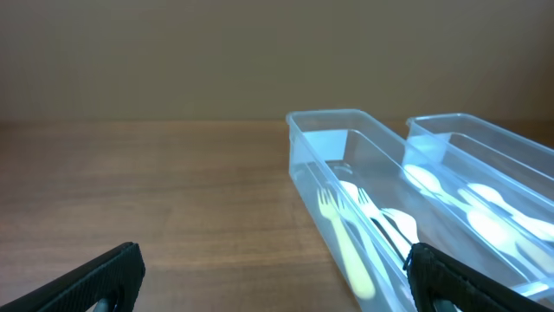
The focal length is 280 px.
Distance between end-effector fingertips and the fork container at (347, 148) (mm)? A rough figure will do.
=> 400
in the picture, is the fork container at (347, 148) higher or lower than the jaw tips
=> higher
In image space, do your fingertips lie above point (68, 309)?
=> yes
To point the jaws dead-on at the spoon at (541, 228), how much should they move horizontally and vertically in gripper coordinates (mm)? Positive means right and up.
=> (337, -165)
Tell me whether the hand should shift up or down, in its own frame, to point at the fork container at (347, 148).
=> down
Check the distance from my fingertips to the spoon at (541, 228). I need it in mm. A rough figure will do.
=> 429
